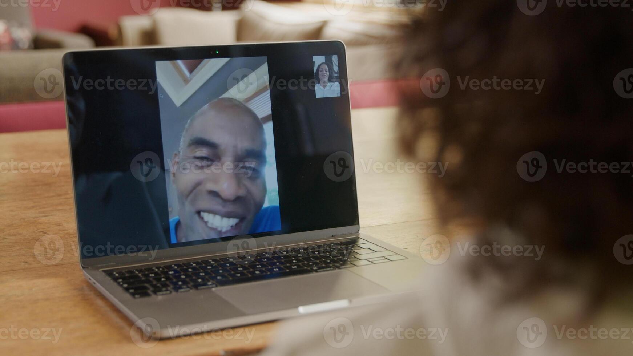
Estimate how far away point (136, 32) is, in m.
5.355
